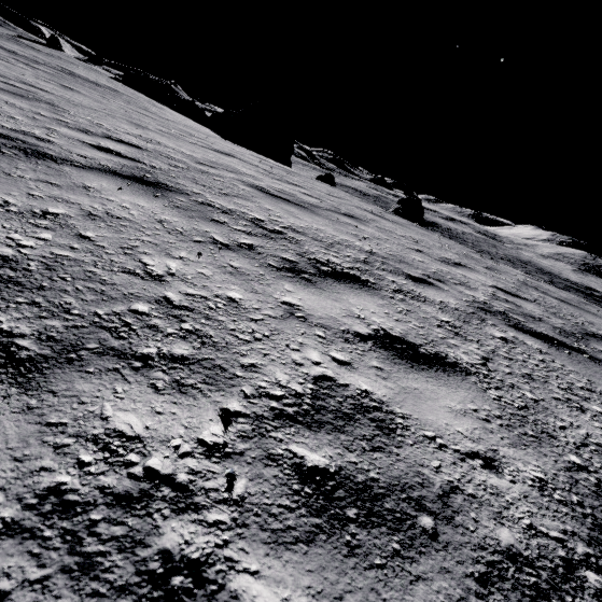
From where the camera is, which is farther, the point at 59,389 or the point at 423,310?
the point at 423,310

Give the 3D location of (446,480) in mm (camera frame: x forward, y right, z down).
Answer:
(1241, 505, 628)

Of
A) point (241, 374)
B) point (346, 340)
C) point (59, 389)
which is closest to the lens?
point (59, 389)

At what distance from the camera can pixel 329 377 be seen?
5.03ft

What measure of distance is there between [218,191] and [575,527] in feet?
13.9

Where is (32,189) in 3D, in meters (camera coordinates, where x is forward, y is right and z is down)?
(2.18, -1.77, -0.74)

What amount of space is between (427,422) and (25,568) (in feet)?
4.51

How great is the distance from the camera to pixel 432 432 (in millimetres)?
1463

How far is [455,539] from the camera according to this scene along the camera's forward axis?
104 cm

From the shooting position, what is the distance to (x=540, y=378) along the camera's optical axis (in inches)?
98.5

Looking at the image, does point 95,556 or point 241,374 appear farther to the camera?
point 241,374

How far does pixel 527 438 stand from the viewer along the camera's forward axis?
1703 millimetres

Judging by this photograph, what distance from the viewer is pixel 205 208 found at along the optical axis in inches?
131

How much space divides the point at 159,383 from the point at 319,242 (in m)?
2.87

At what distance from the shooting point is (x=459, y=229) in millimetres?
72951

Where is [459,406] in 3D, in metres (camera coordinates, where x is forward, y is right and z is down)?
(1.74, 0.77, 0.51)

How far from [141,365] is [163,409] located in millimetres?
211

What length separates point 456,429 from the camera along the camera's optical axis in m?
1.55

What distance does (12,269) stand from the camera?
4.44 ft

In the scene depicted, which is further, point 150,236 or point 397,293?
point 397,293

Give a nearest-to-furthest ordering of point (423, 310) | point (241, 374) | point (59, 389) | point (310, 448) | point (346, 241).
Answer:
point (59, 389) → point (310, 448) → point (241, 374) → point (423, 310) → point (346, 241)

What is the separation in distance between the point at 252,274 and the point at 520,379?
190 centimetres

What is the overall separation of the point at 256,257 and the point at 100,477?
1.94 metres
